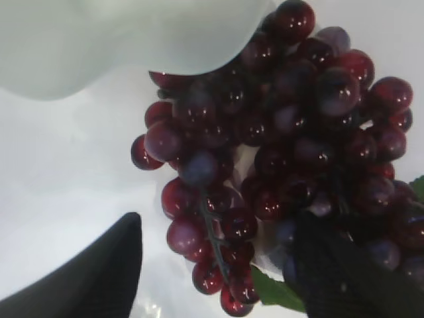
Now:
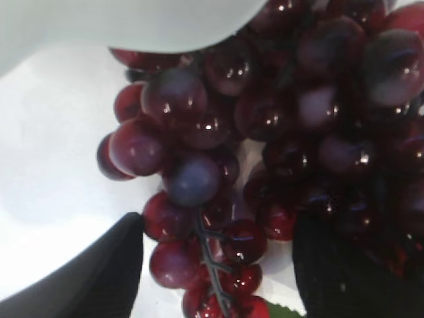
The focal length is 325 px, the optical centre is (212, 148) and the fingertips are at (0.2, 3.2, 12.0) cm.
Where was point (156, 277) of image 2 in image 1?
[171, 244]
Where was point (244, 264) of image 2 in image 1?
[241, 240]
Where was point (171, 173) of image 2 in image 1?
[184, 163]
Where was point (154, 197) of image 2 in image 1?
[170, 182]
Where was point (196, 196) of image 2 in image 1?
[201, 179]
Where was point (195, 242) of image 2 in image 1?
[201, 221]
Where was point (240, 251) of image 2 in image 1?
[238, 230]
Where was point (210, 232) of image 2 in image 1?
[212, 214]
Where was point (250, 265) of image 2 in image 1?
[245, 242]
